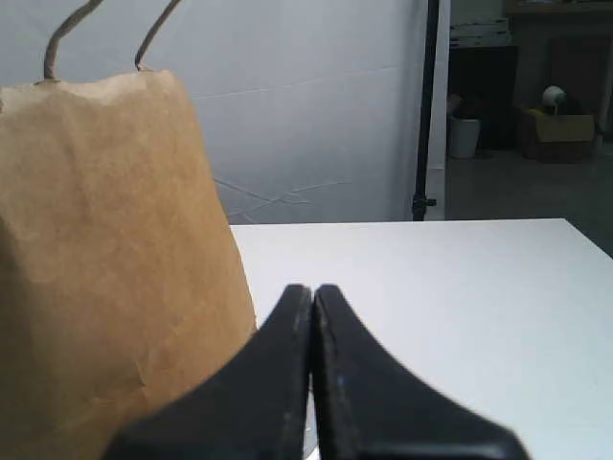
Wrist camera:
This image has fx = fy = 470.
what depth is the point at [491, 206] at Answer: 2431 mm
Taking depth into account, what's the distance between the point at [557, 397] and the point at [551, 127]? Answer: 2970 mm
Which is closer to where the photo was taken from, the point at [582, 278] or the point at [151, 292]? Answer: The point at [151, 292]
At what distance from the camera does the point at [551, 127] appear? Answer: 2961 mm
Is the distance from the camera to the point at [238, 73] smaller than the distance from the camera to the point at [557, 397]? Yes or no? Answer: No
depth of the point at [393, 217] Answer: 963 mm
